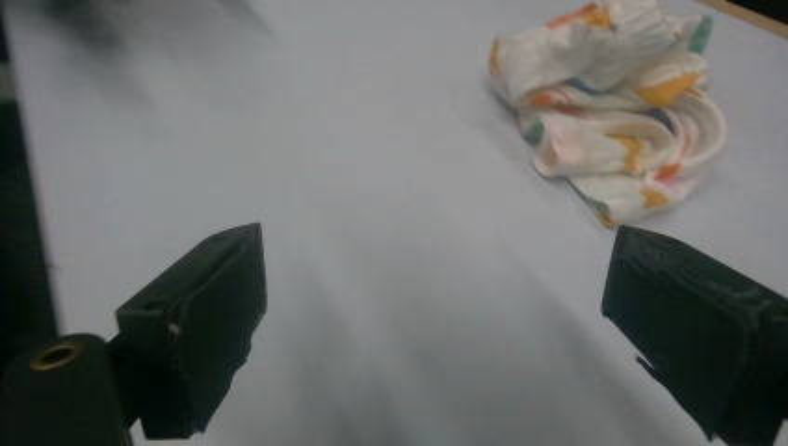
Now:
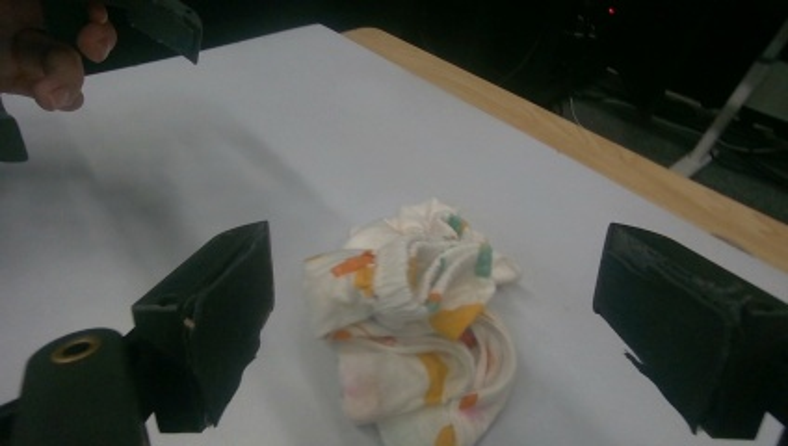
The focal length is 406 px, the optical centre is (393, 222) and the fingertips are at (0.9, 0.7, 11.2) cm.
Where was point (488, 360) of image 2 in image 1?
[686, 141]
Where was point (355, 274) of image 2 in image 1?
[580, 18]
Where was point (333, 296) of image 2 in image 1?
[550, 44]
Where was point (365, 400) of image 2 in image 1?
[572, 149]
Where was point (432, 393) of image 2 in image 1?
[629, 160]
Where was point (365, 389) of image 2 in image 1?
[571, 140]
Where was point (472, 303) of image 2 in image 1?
[680, 76]
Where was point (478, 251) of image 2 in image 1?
[700, 19]
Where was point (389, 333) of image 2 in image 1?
[590, 100]
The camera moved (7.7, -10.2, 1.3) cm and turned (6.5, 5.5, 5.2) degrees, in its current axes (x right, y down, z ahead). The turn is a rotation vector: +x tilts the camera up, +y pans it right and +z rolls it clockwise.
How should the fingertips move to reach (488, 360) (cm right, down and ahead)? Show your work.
Same point in image 1: (686, 141)
Lens distortion: small
With the camera's turn undone = (686, 141) rotated by (-6.5, -5.5, -5.2) degrees = (620, 169)
Shift in y = 169 - 360 = -191 px
Pixels from centre = 169 - 222 = -53 px
Depth = (focal length * move down - pixels from centre * move ahead) / shift = (406 * (-10.2) - (-53) * 1.3) / (-191) = (-4141.2 - (-68.9)) / (-191) = -4072.3 / (-191) = 21.3 cm
Right of the camera = (x - centre x) * depth / focal length = (488 - 393) * 21.3 / 406 = 5.0 cm
Down from the camera = (y - centre y) * depth / focal length = (360 - 222) * 21.3 / 406 = 7.2 cm
Offset = (right, down, depth) - fingertips = (5.0, 7.2, 21.3) - (0.9, 0.7, 11.2) = (4.1, 6.5, 10.1) cm
Between the fingers? no
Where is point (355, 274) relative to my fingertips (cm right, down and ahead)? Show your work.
Same point in image 1: (580, 18)
Lens distortion: small
With the camera's turn undone = (580, 18) rotated by (-6.5, -5.5, -5.2) degrees = (512, 66)
Shift in y = 66 - 274 = -208 px
Pixels from centre = 66 - 222 = -156 px
Depth = (focal length * move down - pixels from centre * move ahead) / shift = (406 * (-10.2) - (-156) * 1.3) / (-208) = (-4141.2 - (-202.8)) / (-208) = -3938.4 / (-208) = 18.9 cm
Right of the camera = (x - centre x) * depth / focal length = (355 - 393) * 18.9 / 406 = -1.8 cm
Down from the camera = (y - centre y) * depth / focal length = (274 - 222) * 18.9 / 406 = 2.4 cm
Offset = (right, down, depth) - fingertips = (-1.8, 2.4, 18.9) - (0.9, 0.7, 11.2) = (-2.7, 1.7, 7.7) cm
Between the fingers? no
